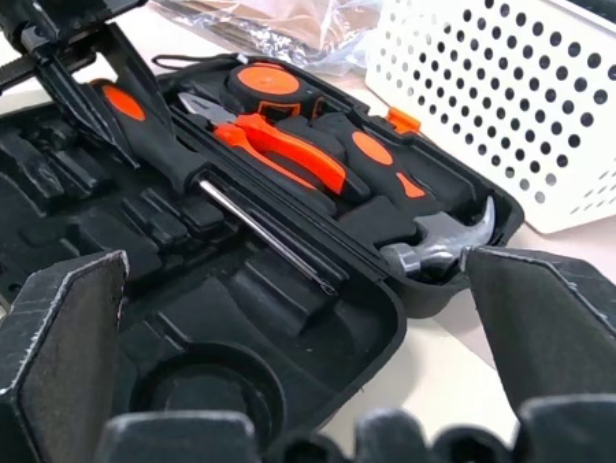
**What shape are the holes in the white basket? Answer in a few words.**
Round

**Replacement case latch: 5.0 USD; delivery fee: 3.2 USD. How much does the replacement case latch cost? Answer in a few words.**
5.0 USD

**Give me the direct distance from the hammer near (444, 243) to the surface at (181, 229). I need it in cm. Tell me briefly.**
roughly 13.9 centimeters

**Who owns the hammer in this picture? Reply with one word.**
Unknown

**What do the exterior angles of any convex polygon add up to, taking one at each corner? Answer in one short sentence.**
They add up to 360 degrees.

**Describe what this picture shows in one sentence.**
A robot gripper holds a screwdriver over an open black tool case containing a hammer, pliers and other tools, with a white perforated basket nearby.

**Along the viewing direction, how far away is the surface at (60, 206) in cm? Answer in a sentence.**
The depth is 27.0 centimeters.

**Next, the distance between the surface at (18, 237) and the surface at (322, 423). I need it in cm. Tell me briefly.**
roughly 16.8 centimeters

